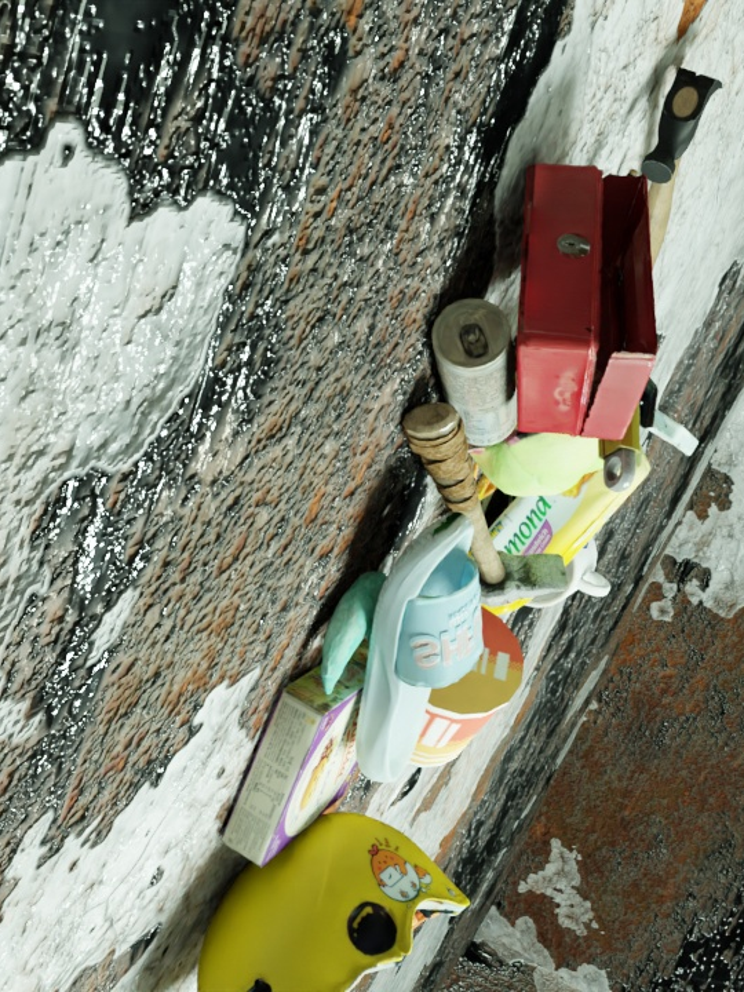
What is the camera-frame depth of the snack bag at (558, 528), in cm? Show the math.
Edges: (637, 442), (485, 606)
True size across the line of sight ≈ 22.0 cm
Apparent size = √((637 - 485)² + (606 - 442)²) = 224 px
Focal length ≈ 1260 px
Depth = focal length × true size / apparent size = 1260 × 22.0 / 224 = 123.8 cm
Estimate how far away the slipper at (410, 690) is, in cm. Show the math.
Edges: (442, 526), (408, 770)
True size across the line of sight ≈ 19.0 cm
Apparent size = √((442 - 408)² + (770 - 526)²) = 246 px
Depth = focal length × true size / apparent size = 1260 × 19.0 / 246 = 97.3 cm
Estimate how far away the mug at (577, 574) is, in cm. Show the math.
Edges: (527, 606), (597, 541)
True size across the line of sight ≈ 10.5 cm
Apparent size = √((597 - 527)² + (606 - 541)²) = 96 px
Depth = focal length × true size / apparent size = 1260 × 10.5 / 96 = 137.8 cm
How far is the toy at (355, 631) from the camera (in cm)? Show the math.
Edges: (383, 573), (324, 692)
True size across the line of sight ≈ 10.1 cm
Apparent size = √((383 - 324)² + (692 - 573)²) = 133 px
Depth = focal length × true size / apparent size = 1260 × 10.1 / 133 = 95.7 cm
